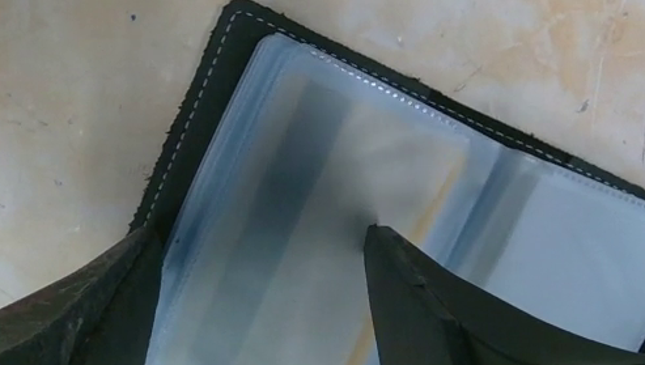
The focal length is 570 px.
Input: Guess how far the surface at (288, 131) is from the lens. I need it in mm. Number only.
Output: 146
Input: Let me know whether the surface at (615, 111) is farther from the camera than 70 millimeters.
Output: yes
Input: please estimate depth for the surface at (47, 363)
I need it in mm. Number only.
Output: 73
